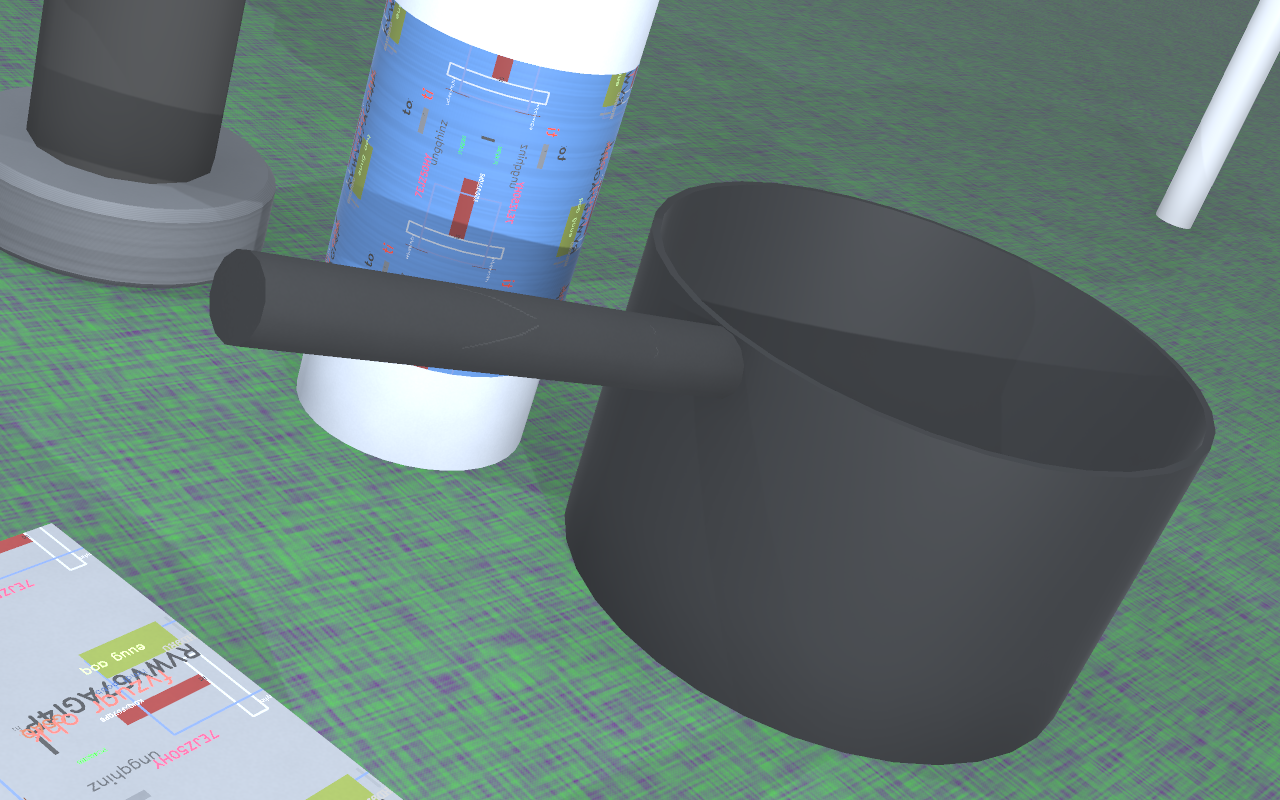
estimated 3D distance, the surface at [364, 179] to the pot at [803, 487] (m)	0.189
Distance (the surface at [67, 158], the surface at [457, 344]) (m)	0.305
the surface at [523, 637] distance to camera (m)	0.505
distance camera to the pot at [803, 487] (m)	0.468
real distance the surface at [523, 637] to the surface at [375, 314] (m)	0.169
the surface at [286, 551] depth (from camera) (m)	0.506
